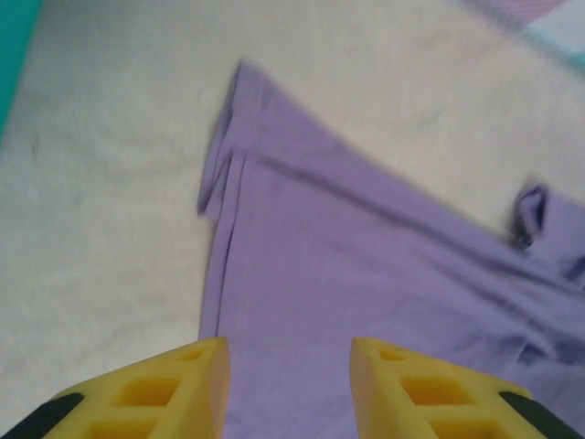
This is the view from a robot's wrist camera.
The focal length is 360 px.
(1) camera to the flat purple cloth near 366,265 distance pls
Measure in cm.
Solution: approx. 31.7 centimeters
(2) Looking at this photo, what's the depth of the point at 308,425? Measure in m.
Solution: approx. 0.293 meters
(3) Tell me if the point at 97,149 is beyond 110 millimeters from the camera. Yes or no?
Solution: yes
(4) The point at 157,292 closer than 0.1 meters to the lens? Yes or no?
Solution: no
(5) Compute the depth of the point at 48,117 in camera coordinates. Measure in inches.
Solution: approx. 9.2 inches
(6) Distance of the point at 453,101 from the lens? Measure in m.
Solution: approx. 0.359 meters
